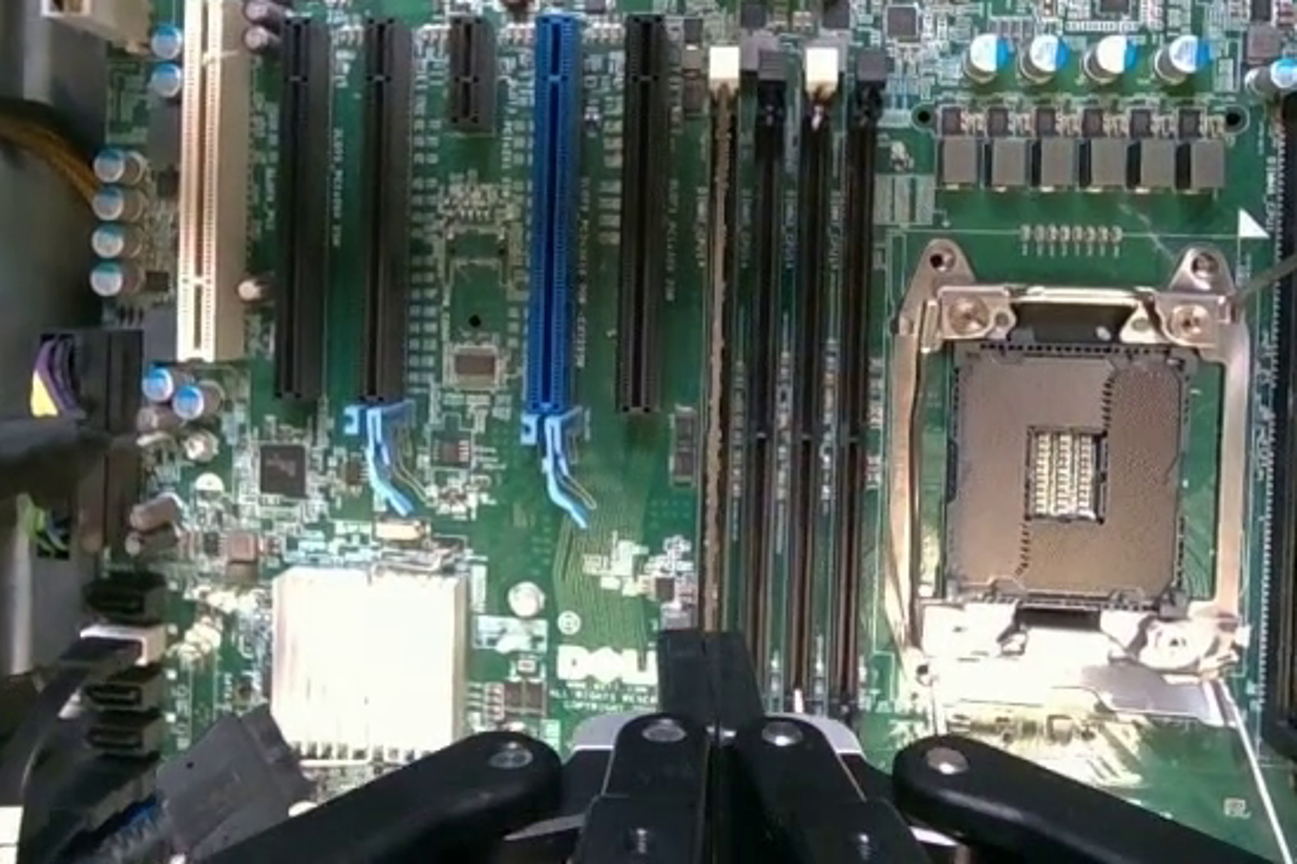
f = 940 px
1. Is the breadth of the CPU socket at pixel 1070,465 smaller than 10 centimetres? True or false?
True.
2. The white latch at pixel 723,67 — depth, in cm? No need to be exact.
20 centimetres.
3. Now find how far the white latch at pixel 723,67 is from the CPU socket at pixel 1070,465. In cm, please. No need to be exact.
12 centimetres.
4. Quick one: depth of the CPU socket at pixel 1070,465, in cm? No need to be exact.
21 centimetres.
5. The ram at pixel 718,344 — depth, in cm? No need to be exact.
20 centimetres.
